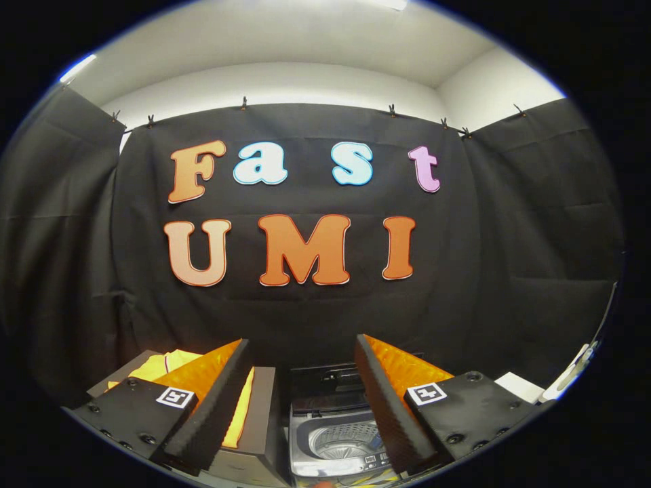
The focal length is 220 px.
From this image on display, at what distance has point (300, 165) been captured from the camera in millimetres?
889

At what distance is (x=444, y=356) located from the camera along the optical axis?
39.38 inches

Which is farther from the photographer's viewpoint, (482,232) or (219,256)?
(482,232)

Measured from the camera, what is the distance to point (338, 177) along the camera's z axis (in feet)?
2.98

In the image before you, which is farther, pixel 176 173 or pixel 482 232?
pixel 482 232

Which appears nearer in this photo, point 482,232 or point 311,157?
point 311,157

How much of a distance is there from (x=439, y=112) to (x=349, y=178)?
3.473ft

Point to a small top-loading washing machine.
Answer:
(331, 427)

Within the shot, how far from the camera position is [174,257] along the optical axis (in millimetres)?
784

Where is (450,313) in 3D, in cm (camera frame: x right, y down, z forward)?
(70.2, 42.9, 100.2)

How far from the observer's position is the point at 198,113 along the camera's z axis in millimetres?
814

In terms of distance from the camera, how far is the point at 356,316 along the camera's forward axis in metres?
0.91

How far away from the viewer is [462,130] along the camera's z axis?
1137mm

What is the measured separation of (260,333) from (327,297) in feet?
1.13

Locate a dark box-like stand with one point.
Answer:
[260,419]

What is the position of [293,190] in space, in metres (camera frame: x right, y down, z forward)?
(-0.128, -0.257, 0.877)

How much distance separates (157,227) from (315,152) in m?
0.83

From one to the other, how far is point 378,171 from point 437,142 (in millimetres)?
544

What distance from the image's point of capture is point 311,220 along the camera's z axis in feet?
2.88
